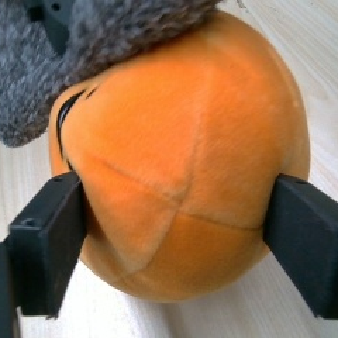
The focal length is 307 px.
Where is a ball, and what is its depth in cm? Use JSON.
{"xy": [185, 162], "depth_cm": 9.4}
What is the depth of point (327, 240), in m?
0.068
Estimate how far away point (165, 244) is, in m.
0.099
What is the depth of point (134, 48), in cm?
10.1
